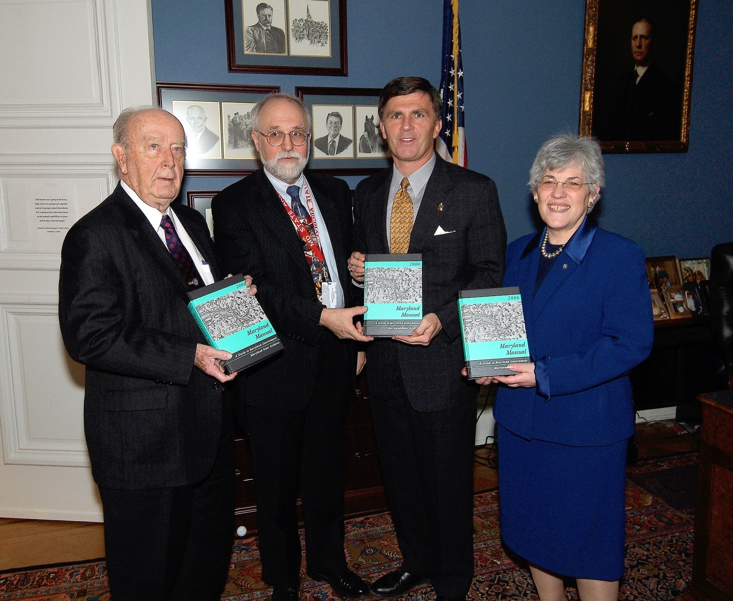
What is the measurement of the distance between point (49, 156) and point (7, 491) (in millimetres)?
1864

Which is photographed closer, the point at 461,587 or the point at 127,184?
the point at 127,184

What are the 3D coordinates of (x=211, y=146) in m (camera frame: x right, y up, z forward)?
(-0.86, 0.86, 3.11)

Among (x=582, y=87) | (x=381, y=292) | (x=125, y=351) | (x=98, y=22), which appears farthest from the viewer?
(x=582, y=87)

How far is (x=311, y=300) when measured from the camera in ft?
6.84

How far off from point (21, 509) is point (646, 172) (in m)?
4.50

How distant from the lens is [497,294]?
1.78 m

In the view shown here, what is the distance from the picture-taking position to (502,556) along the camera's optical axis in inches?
105

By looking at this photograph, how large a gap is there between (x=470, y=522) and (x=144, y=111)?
187 centimetres

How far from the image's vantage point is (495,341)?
5.81 feet

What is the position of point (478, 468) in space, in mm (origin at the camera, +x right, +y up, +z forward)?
(711, -1070, 3568)

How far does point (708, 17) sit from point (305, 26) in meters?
2.83

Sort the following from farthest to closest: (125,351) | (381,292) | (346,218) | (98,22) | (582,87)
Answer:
(582,87) > (98,22) > (346,218) > (381,292) > (125,351)

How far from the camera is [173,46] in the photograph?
2.99 meters

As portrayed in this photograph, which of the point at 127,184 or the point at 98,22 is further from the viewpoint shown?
the point at 98,22

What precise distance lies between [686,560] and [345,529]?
5.32 ft

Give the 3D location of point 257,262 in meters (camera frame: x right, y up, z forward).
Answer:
(-0.41, 0.14, 2.11)

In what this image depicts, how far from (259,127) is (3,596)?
2.32 meters

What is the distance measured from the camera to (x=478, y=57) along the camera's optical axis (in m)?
3.50

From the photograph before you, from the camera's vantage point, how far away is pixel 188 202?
3.14m

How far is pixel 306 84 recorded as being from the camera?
321 centimetres

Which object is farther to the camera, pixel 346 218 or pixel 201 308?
pixel 346 218

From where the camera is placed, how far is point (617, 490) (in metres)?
1.79
